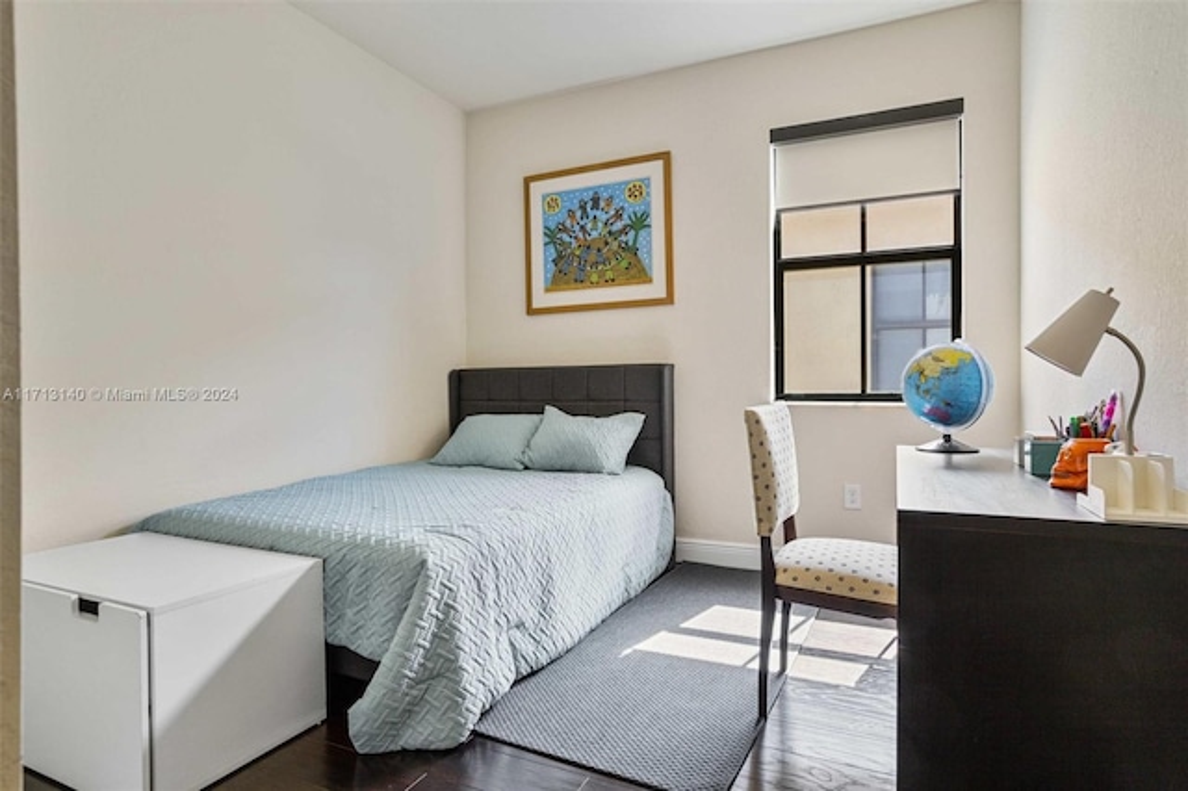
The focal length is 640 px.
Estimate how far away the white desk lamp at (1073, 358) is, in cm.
115.3
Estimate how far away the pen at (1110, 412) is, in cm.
143.8
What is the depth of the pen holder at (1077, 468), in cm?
127.1
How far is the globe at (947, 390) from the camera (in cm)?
183.1
